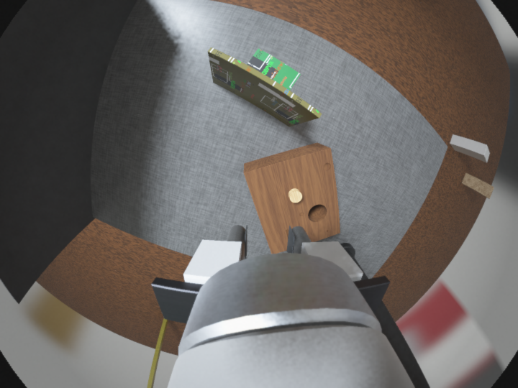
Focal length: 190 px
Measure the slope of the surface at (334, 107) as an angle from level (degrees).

0°

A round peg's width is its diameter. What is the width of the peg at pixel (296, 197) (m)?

0.023 m

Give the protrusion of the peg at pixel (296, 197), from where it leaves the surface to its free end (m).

0.013 m

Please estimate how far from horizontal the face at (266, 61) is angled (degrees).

0°

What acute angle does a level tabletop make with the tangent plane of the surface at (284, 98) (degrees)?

78°

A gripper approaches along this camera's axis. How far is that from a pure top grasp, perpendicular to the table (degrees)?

24°

